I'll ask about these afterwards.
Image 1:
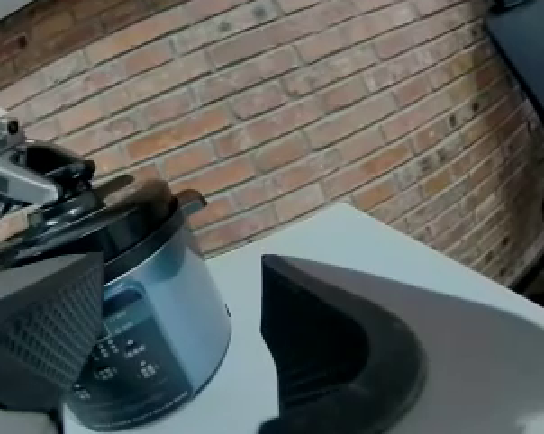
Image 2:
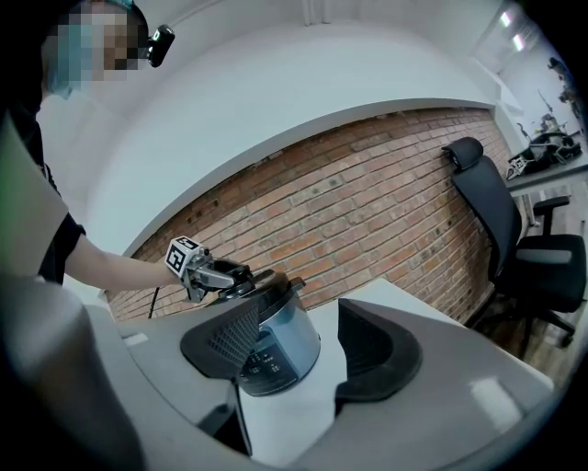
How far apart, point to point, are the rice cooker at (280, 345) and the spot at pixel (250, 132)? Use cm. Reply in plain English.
The distance is about 65.9 centimeters.

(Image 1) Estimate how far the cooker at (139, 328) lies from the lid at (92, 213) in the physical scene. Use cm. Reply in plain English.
About 11.0 centimeters apart.

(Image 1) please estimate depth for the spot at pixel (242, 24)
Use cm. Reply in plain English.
47.2 centimeters or so.

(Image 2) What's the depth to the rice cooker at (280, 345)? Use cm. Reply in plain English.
About 20.1 centimeters from the camera.

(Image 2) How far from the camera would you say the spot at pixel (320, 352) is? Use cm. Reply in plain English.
28.7 centimeters from the camera.

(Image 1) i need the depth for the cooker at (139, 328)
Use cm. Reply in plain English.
It's roughly 21.0 centimeters from the lens.

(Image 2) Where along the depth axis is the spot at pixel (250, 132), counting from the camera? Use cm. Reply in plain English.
46.1 centimeters, roughly.

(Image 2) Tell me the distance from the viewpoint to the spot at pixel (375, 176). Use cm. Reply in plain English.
Somewhere near 54.2 centimeters.

